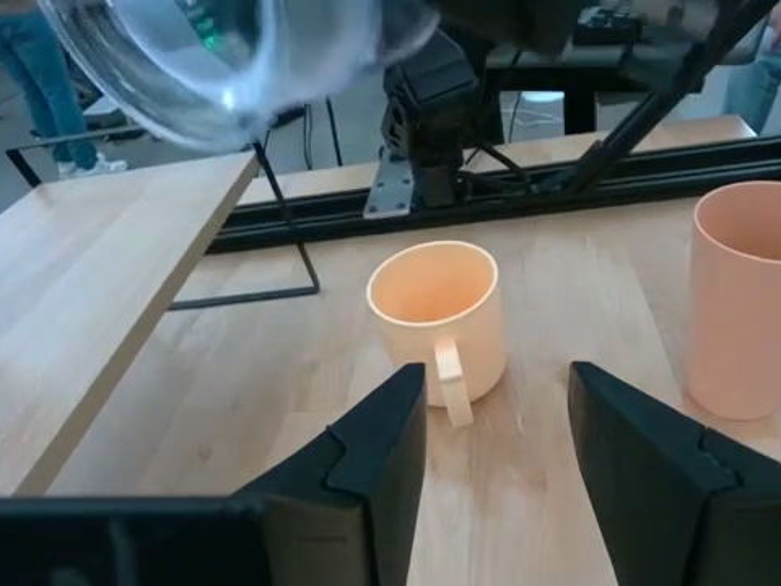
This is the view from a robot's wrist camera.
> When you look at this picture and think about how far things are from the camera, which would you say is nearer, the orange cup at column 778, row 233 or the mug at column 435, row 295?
The orange cup
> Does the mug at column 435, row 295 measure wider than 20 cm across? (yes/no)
No
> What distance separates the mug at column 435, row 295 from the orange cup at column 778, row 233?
21.8 cm
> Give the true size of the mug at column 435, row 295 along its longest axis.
11.2 cm
